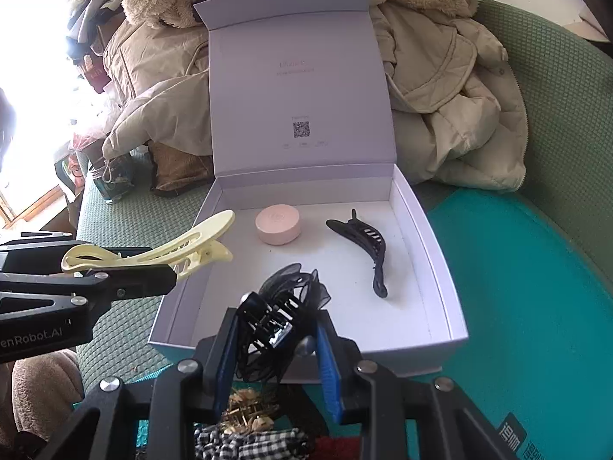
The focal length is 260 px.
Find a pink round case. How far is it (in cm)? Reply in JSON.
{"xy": [278, 224], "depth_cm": 28.8}
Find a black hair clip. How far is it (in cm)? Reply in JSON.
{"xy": [367, 246], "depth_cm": 25.5}
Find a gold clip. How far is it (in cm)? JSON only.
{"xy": [249, 415], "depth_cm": 15.7}
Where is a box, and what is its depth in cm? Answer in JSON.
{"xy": [445, 293], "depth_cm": 17.0}
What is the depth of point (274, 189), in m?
0.328
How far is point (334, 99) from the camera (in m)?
0.276
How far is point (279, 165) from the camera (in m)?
0.306
